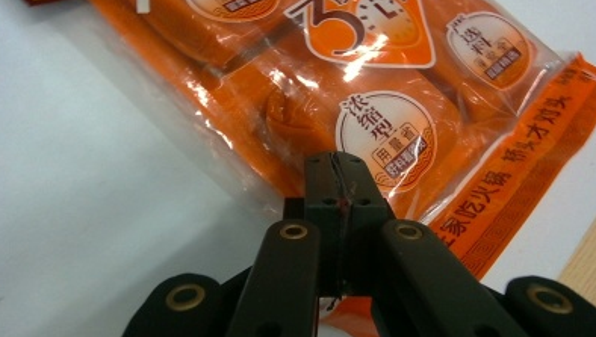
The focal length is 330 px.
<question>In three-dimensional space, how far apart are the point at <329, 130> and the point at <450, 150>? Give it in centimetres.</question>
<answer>4.3</answer>
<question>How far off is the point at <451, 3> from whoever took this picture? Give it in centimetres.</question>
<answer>15.4</answer>
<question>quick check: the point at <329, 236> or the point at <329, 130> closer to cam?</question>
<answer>point at <329, 236></answer>
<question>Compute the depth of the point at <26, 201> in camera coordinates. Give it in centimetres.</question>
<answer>10.0</answer>
